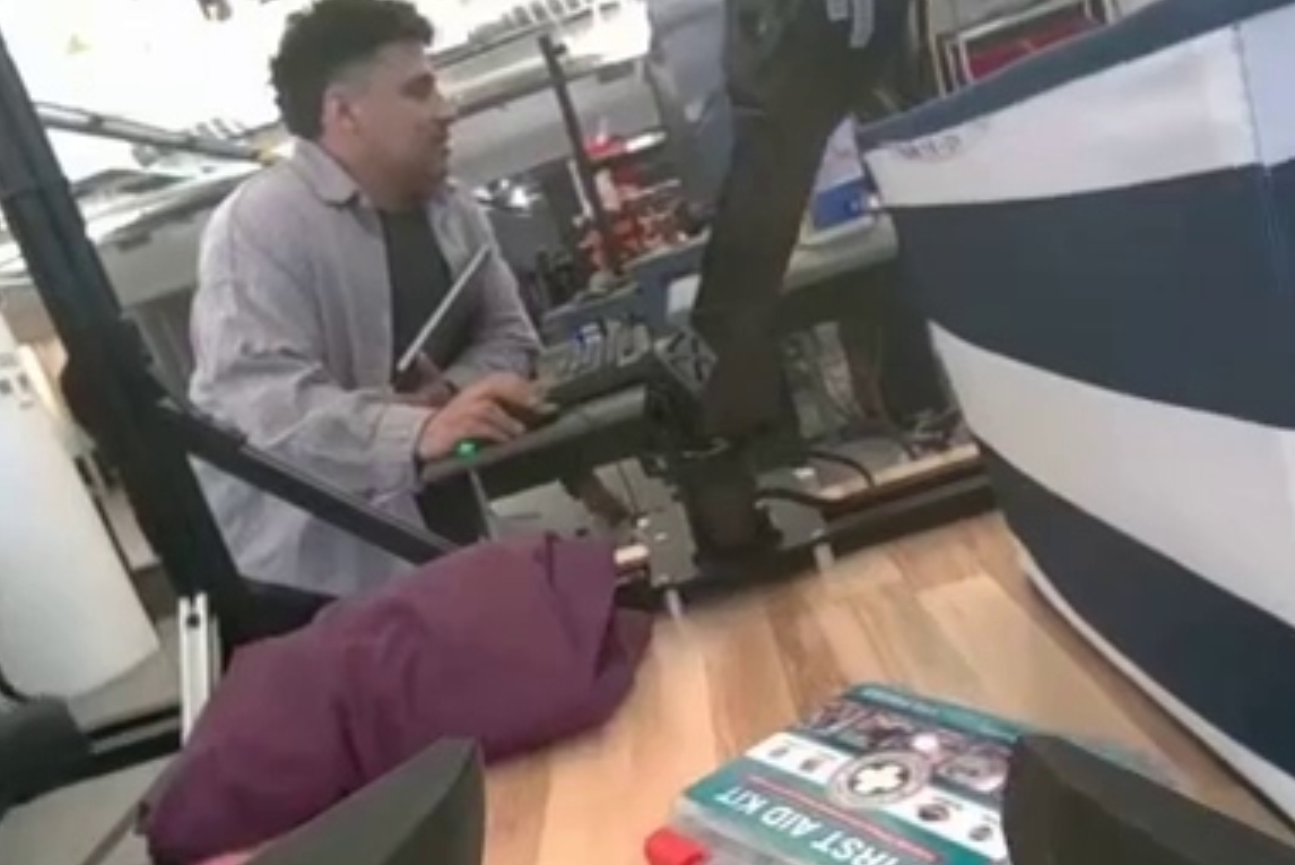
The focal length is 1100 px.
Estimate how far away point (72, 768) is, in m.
0.850
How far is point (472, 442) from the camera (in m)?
1.289
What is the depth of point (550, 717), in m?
0.620
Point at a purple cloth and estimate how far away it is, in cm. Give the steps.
Pixel: (489, 649)
Edges: (177, 761), (615, 608)
Apparent size = √((615 - 177)² + (761 - 608)²) = 464 px
True size ≈ 27.3 cm
Depth = focal length × true size / apparent size = 1100 × 27.3 / 464 = 64.7 cm
